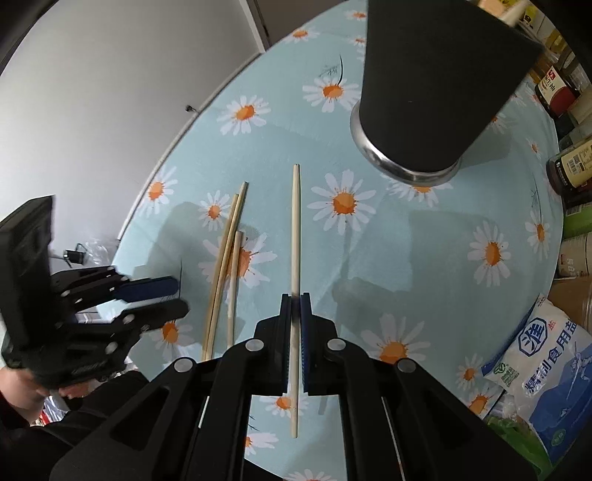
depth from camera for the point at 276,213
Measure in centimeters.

19.2

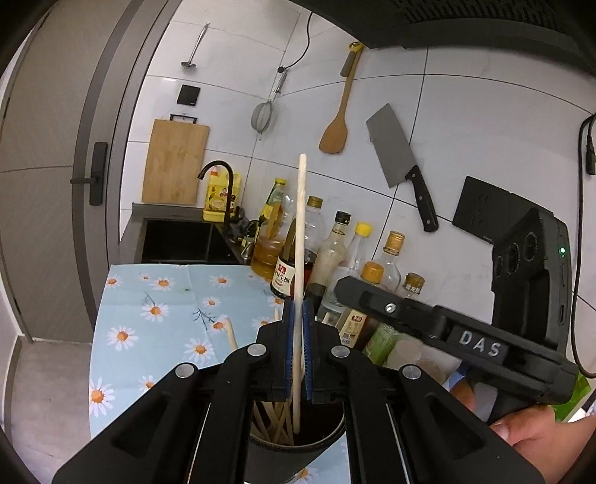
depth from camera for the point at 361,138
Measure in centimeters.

49.2

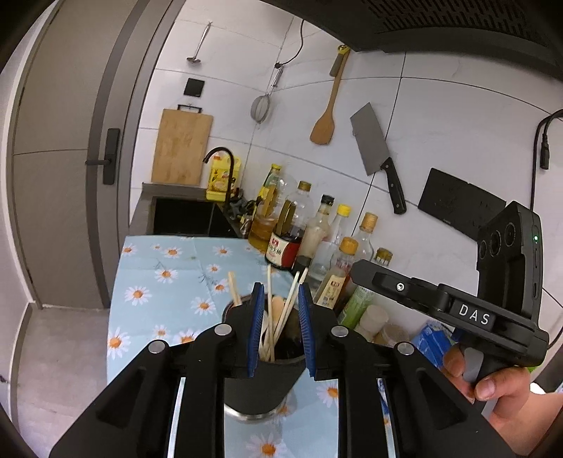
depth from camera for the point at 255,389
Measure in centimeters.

18.7

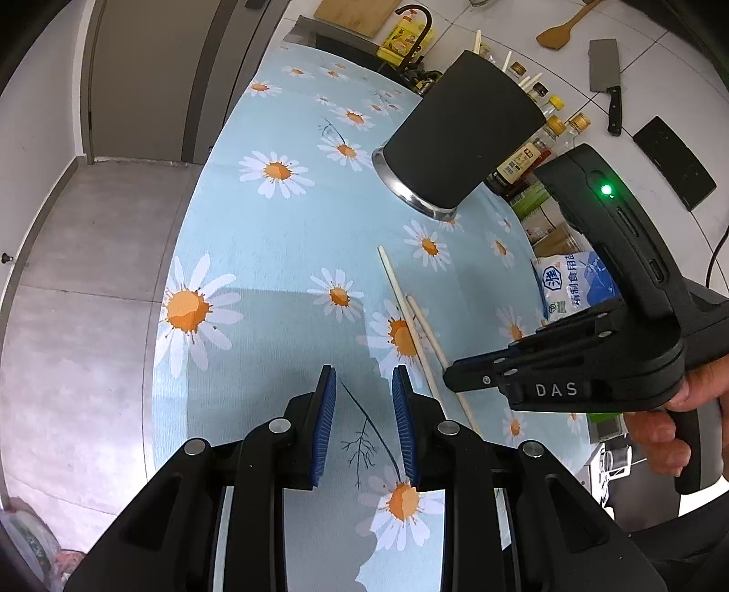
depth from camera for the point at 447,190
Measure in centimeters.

26.1

